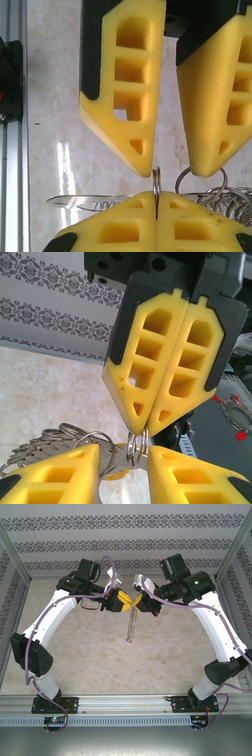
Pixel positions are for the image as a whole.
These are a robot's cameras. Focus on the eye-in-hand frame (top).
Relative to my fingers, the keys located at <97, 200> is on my left.
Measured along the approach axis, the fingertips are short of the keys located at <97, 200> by 24 centimeters.
